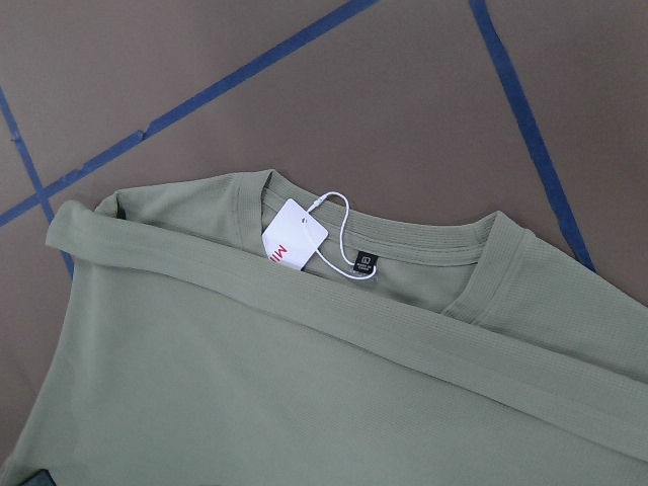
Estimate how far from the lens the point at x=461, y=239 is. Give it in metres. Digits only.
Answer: 0.311
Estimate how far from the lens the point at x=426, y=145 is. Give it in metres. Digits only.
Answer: 0.311
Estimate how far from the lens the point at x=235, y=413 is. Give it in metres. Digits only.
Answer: 0.379
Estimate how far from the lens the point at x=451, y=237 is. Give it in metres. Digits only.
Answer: 0.313
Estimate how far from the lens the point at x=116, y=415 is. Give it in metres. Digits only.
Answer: 0.420
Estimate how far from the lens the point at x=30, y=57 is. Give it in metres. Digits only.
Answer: 0.408
